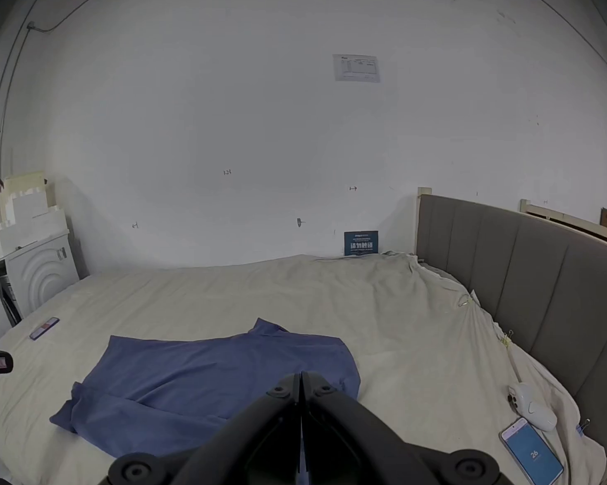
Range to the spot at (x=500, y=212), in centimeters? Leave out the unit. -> 48.5
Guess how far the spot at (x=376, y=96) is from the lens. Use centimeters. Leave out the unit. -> 100.7
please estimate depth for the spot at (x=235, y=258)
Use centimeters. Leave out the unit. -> 122.1
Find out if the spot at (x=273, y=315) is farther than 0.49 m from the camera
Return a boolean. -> true
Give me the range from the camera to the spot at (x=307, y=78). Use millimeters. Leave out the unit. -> 992
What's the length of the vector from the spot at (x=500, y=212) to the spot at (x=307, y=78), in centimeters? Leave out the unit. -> 101.6
